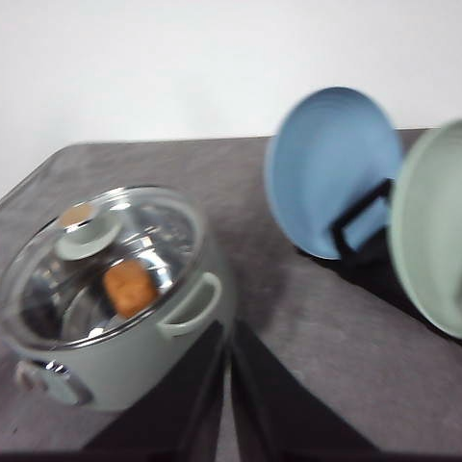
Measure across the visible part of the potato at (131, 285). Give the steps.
Real size ≈ 5.0 cm
Opposite edges: (110, 298), (150, 275)
Size in the image = √((150 - 110)² + (298 - 275)²) = 46 px
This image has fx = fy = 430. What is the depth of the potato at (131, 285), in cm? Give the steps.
Distance = focal length · real size / size in the image = 430 · 5.0 / 46 = 46.7 cm
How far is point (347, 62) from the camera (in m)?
0.688
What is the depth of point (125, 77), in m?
0.899
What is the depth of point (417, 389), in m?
0.405
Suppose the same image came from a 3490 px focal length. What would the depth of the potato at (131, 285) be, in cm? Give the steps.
Distance = focal length · real size / size in the image = 3490 · 5.0 / 46 = 379.3 cm
